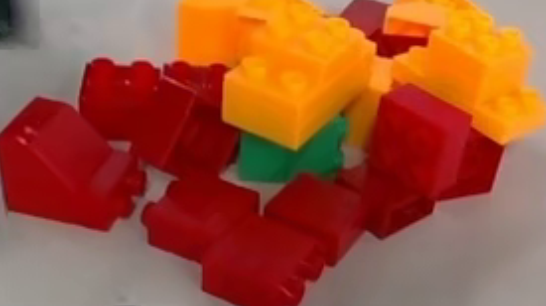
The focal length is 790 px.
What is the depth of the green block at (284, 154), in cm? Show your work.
Actual size: about 3.8 cm
Opposite edges: (238, 163), (339, 145)
Size in the image = sqrt((339 - 238)^2 + (163 - 145)^2) = 103 px
Distance = focal length * actual size / size in the image = 790 * 3.8 / 103 = 29.1 cm
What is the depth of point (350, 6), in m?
0.391
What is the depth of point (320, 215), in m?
0.272
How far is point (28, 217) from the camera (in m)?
0.265
